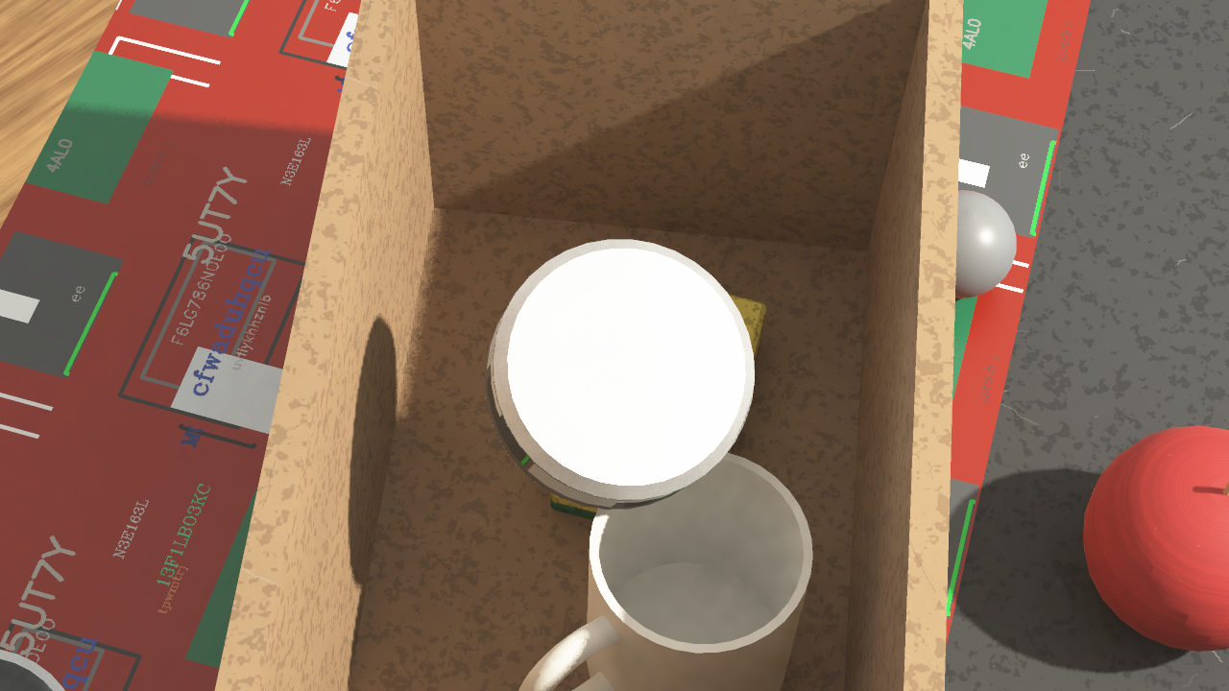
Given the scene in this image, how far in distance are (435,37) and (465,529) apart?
0.598 feet

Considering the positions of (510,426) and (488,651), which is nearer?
(510,426)

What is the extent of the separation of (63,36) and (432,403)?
134.6 centimetres

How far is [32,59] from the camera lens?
2.02m

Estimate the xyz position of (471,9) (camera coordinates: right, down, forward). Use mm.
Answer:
(-51, -119, 746)

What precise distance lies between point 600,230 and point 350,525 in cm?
19.3

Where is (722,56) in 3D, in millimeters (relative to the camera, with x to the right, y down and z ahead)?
(39, -104, 754)

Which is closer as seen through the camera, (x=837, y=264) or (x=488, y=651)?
(x=488, y=651)

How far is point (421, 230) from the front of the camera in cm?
82.5

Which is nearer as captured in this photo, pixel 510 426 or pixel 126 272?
pixel 510 426

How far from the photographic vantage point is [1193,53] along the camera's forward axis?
0.91m

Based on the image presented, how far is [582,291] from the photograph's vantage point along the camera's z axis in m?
0.67

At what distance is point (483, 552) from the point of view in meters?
0.78

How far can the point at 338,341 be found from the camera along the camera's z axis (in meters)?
0.66

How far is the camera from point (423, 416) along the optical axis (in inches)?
31.90

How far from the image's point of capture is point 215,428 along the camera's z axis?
80.9 centimetres

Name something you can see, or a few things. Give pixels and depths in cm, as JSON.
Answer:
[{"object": "can", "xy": [618, 374], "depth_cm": 66.7}]

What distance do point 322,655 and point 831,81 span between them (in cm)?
27.3
